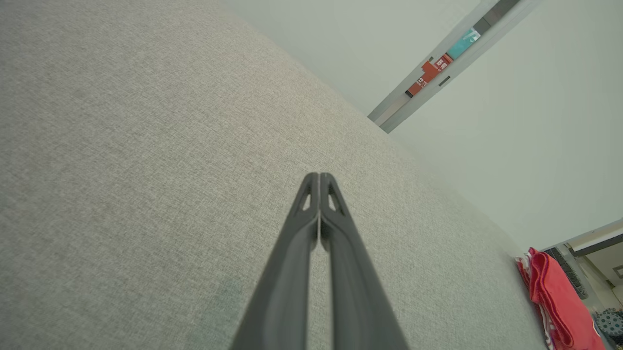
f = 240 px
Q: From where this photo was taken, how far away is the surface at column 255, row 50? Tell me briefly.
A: The camera is 349 millimeters from the surface at column 255, row 50.
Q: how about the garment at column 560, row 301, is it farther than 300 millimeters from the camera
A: yep
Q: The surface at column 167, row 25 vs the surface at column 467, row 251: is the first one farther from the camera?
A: nope
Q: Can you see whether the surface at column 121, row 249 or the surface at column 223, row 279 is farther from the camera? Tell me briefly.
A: The more distant is the surface at column 223, row 279.
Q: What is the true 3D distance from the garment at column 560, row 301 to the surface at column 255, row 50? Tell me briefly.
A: About 643 millimeters.
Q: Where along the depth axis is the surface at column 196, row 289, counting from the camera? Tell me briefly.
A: The depth is 144 millimeters.
